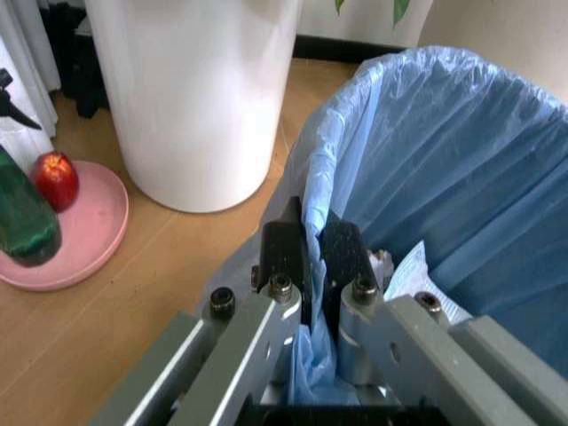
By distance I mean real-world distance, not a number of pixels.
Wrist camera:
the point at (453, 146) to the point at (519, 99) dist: 1.6 inches
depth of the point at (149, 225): 22.0 inches
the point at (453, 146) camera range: 7.9 inches
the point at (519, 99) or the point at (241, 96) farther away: the point at (241, 96)
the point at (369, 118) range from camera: 6.4 inches
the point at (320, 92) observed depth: 36.7 inches
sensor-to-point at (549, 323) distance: 8.0 inches
